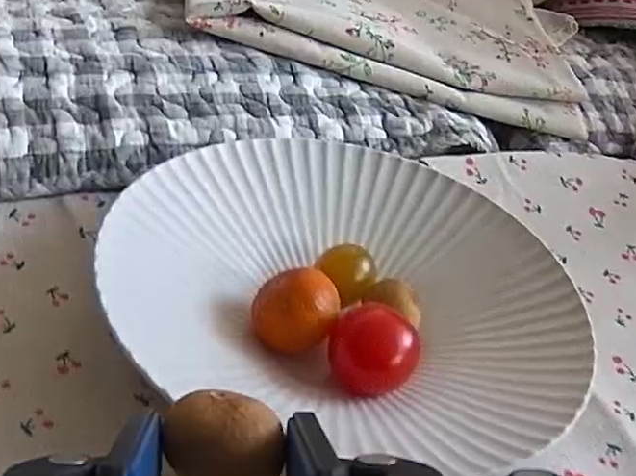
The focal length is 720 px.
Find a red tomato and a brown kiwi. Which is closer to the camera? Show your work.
Red tomato: pixel (374, 349), depth ≈ 27.5 cm
Brown kiwi: pixel (222, 445), depth ≈ 13.9 cm
Comparison: 13.9 < 27.5
Closer: brown kiwi
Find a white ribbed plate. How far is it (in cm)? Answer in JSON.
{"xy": [514, 277], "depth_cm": 32.3}
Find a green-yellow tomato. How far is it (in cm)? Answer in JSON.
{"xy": [347, 267], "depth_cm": 31.6}
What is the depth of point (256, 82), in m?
0.422
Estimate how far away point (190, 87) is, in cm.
40.6
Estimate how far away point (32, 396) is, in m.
0.268
